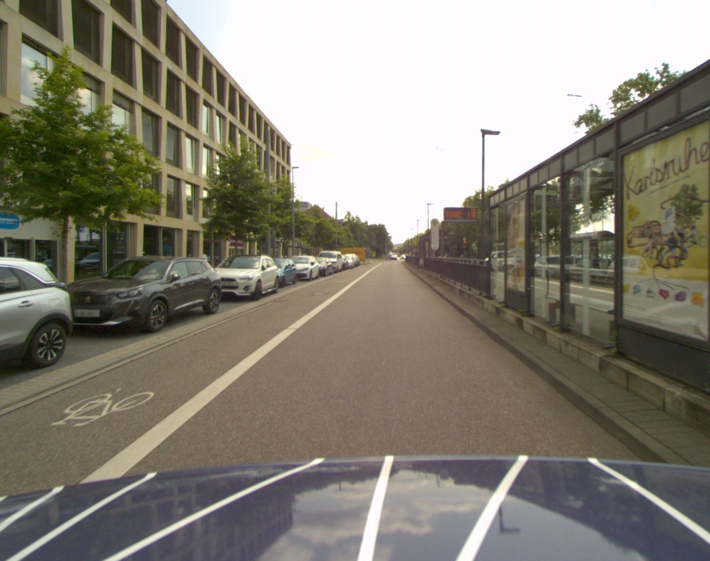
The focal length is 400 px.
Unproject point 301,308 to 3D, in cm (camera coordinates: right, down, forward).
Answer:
(-163, 90, 1303)

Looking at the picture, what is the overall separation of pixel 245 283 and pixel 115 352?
6.48 meters

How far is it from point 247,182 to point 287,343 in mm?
17892

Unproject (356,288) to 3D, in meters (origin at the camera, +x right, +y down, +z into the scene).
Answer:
(0.19, 0.34, 19.82)

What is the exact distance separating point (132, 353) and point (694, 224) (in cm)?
834

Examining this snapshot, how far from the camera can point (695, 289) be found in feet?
9.47

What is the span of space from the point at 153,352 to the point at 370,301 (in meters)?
7.79

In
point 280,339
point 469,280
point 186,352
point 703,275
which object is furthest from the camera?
point 469,280

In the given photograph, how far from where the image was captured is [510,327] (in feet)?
23.8

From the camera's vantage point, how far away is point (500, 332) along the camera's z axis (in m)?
7.43

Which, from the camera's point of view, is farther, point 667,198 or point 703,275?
point 667,198

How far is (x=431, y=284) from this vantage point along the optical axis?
746 inches

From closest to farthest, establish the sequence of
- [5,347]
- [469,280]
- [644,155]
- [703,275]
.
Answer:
[703,275] < [644,155] < [5,347] < [469,280]

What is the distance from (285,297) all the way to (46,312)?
1046 cm

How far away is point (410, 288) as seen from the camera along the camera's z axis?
1790cm

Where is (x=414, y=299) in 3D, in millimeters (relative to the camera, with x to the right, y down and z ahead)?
(2209, 681, 14098)

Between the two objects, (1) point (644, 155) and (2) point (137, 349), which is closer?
(1) point (644, 155)

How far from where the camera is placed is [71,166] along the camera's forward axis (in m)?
11.4

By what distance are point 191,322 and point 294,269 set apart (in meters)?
10.9

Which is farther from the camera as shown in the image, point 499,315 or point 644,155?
point 499,315

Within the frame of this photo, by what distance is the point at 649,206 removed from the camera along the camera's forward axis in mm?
3397

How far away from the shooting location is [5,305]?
5.54 m

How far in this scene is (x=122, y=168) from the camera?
45.5 ft
